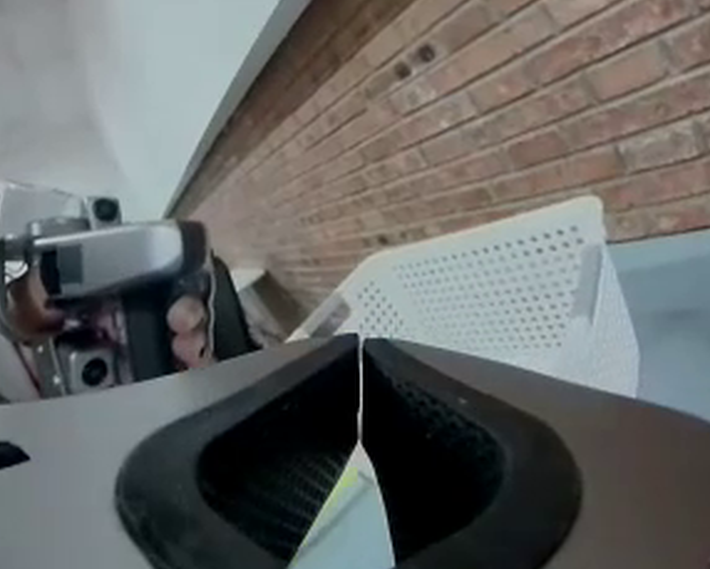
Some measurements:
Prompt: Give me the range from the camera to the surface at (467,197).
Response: Approximately 708 mm

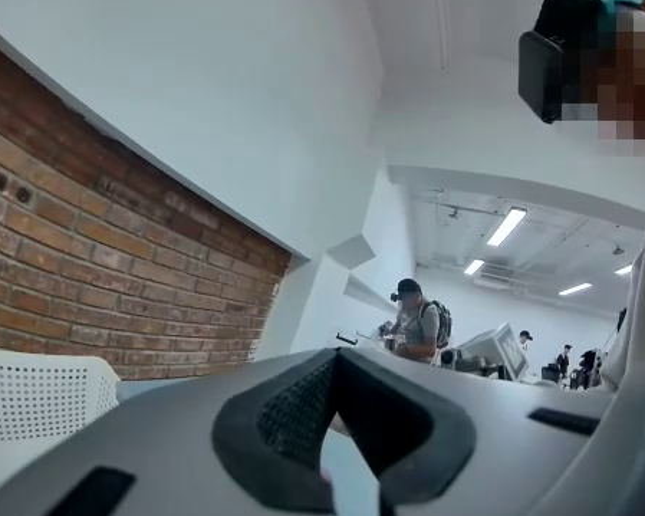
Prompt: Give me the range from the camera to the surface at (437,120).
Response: Approximately 1146 mm

